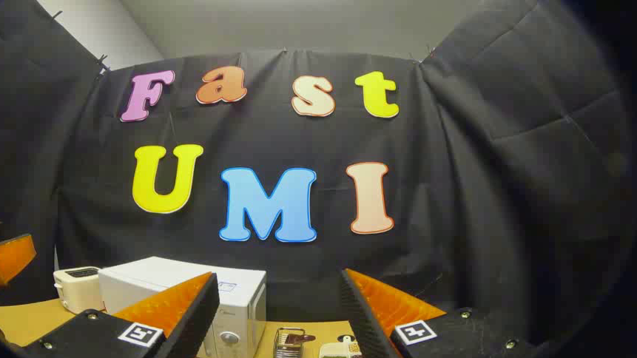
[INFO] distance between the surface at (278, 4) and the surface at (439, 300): 97.1 inches
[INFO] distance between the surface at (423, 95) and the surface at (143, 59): 95.1 inches
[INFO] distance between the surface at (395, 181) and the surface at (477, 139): 14.5 inches
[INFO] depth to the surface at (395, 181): 34.6 inches
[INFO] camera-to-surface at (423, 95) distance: 37.4 inches
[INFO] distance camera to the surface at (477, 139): 27.4 inches
